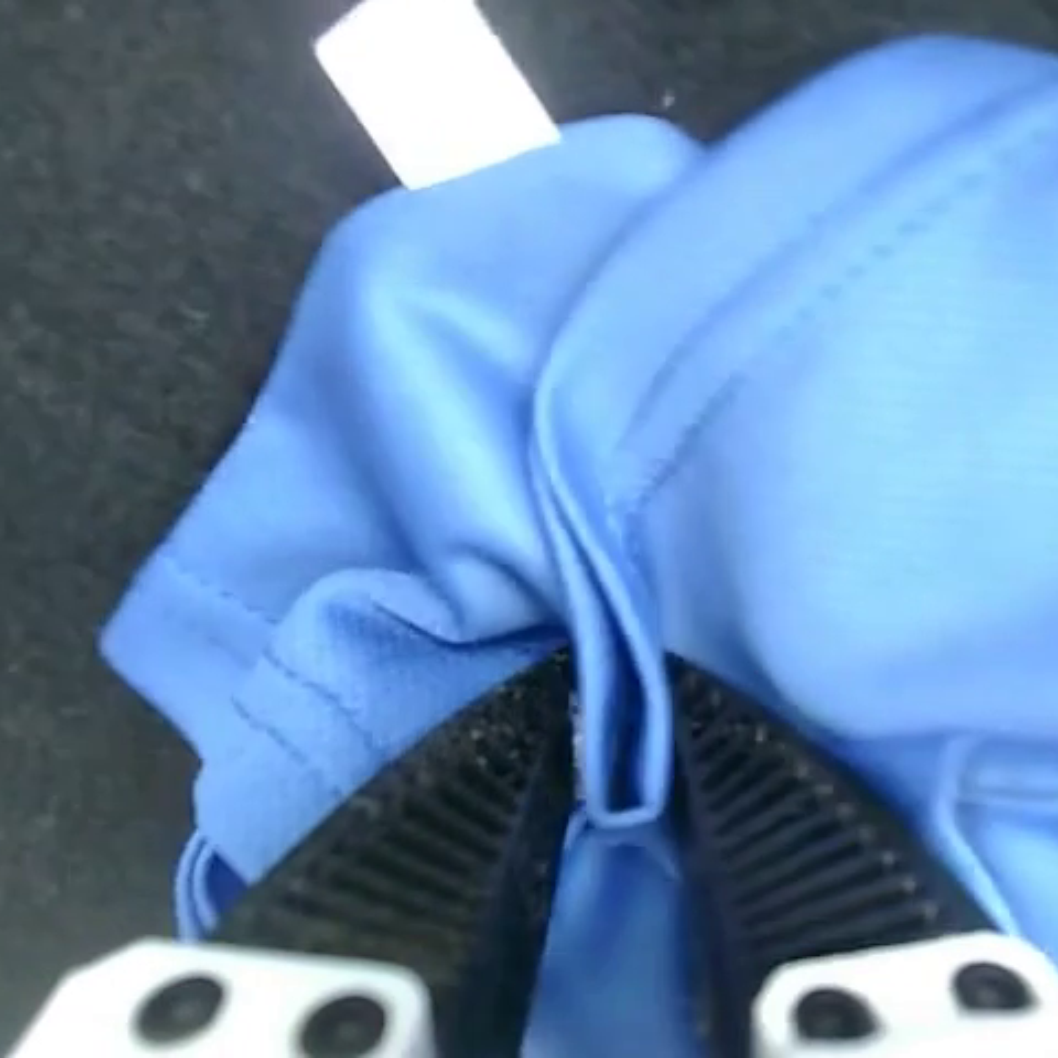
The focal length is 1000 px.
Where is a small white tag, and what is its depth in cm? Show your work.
Position in the image: (428, 78)
Edge pixels: (368, 132), (500, 44)
Apparent span = sqrt((500 - 368)**2 + (132 - 44)**2) = 159 px
True span ~ 1.9 cm
Distance from the camera = focal length * true span / apparent span = 1000 * 1.9 / 159 = 11.9 cm
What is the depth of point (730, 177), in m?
0.116
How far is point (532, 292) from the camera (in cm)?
11.9
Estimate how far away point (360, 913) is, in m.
0.086
